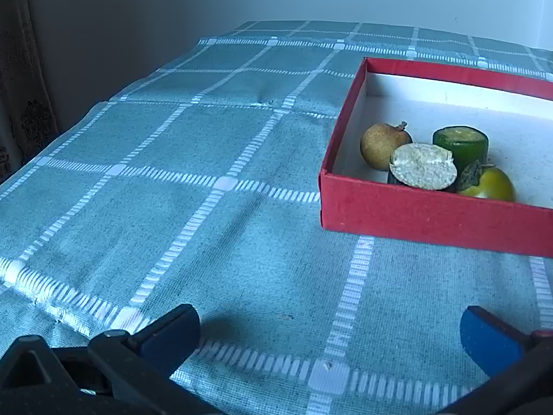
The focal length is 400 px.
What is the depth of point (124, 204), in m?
0.219
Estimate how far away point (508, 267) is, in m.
0.182
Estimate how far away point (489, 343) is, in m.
0.117
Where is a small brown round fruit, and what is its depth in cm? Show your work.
Location: (379, 139)
Edge pixels: (366, 162), (397, 125)
Size in the image = √((397 - 366)² + (162 - 125)²) = 48 px
Physical size ≈ 2.9 cm
Depth = focal length · physical size / size in the image = 400 · 2.9 / 48 = 24.2 cm
